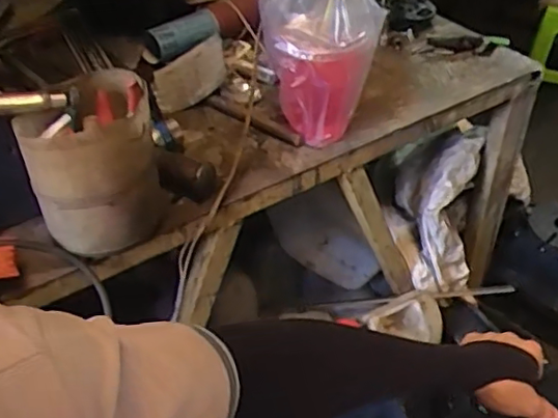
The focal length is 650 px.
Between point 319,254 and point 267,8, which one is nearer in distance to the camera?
point 267,8

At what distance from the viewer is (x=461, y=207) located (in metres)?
1.130

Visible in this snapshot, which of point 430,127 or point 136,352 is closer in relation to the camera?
point 136,352

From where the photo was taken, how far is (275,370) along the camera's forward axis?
0.549 metres

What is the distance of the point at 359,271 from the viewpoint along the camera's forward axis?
3.498ft

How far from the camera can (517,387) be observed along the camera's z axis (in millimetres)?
601

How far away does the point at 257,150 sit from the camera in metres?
0.815

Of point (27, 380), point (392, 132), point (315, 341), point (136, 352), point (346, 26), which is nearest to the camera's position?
point (27, 380)

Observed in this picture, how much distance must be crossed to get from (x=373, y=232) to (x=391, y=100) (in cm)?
19.1

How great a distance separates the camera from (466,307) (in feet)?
3.548

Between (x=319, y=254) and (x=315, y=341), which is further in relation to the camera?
(x=319, y=254)

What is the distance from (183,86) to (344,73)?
300 mm

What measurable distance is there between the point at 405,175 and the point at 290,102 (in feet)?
1.264

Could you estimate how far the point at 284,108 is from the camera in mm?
804

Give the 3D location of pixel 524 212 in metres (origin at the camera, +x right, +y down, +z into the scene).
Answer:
(0.449, 0.006, 1.204)

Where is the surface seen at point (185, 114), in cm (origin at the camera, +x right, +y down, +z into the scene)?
(-12.8, -12.8, 88.8)

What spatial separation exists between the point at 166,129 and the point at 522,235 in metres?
0.730

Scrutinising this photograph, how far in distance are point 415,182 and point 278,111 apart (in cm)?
29.9

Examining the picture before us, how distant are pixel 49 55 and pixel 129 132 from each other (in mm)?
511

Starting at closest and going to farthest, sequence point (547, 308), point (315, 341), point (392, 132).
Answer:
point (315, 341) < point (392, 132) < point (547, 308)

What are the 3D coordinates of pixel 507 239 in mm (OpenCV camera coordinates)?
(420, 55, 1208)

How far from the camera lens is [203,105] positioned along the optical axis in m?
0.899

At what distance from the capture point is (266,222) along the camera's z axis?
99.7 cm
